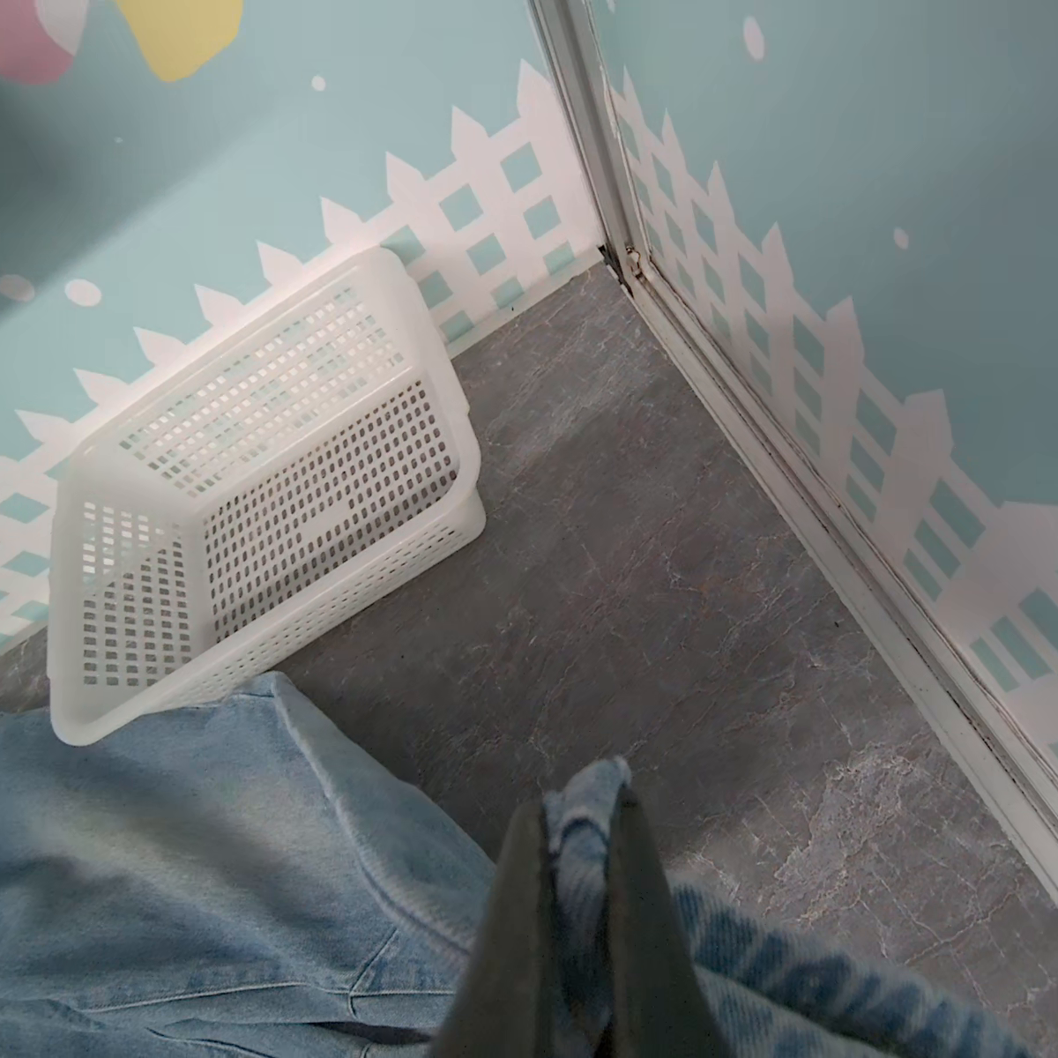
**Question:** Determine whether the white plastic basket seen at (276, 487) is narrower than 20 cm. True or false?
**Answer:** False

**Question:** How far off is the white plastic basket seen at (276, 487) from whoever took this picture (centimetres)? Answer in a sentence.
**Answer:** It's 57 cm away.

